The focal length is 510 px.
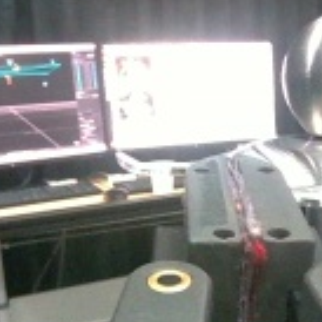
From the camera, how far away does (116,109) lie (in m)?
1.69

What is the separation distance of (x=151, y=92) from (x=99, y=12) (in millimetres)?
532

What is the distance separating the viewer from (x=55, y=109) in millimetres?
1609

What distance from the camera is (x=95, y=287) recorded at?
176.1 cm

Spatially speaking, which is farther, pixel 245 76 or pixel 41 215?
pixel 245 76

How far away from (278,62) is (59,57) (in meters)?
1.20

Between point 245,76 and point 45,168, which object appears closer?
point 45,168

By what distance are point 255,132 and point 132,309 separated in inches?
74.45

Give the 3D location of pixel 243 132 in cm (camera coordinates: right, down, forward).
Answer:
(30.8, -10.3, 189.8)

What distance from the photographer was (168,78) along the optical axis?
5.769ft

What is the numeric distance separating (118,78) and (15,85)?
329mm

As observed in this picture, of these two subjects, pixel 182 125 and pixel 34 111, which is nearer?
pixel 34 111

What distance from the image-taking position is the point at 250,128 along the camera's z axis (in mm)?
1908

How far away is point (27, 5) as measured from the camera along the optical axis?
196.3cm

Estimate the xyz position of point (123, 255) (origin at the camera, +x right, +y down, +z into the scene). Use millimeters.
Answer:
(-150, 382, 2065)

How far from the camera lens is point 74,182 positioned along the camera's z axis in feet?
5.33

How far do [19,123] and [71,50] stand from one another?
27.8 centimetres

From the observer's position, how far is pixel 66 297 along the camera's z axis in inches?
68.04

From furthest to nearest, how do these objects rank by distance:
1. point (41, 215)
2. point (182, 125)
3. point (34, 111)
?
point (182, 125) → point (34, 111) → point (41, 215)

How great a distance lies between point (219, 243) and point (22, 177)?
5.445ft

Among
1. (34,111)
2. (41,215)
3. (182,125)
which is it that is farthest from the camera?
(182,125)

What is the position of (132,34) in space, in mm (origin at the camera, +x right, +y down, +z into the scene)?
(-113, -519, 2129)

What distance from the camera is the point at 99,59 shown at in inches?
65.20
